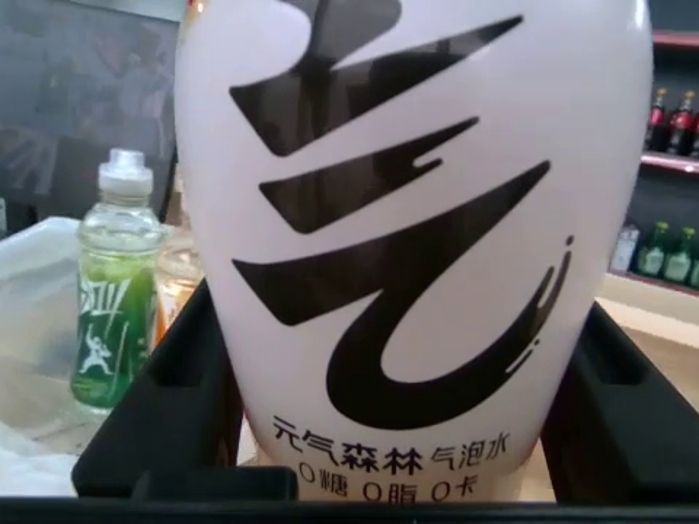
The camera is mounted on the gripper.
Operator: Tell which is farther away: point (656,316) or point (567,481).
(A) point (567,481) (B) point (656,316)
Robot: B
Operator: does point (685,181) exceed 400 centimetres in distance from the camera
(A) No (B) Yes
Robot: A
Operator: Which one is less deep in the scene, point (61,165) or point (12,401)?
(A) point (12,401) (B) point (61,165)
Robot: A
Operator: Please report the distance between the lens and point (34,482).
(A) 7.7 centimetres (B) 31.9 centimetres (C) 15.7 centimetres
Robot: B
